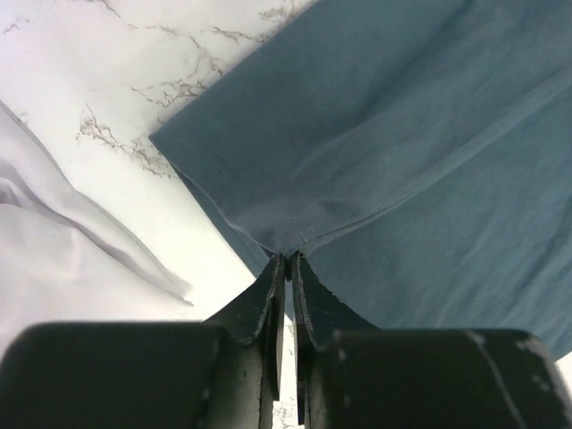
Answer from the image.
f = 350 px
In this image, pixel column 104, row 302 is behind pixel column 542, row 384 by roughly 7.6 in.
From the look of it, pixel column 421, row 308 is 10.9 in from the camera.
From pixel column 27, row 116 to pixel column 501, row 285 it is 13.8 in.
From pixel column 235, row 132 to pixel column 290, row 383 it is 8.0 in.
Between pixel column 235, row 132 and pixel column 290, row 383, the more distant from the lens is pixel column 290, row 383.
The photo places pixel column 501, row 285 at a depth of 11.0 in.
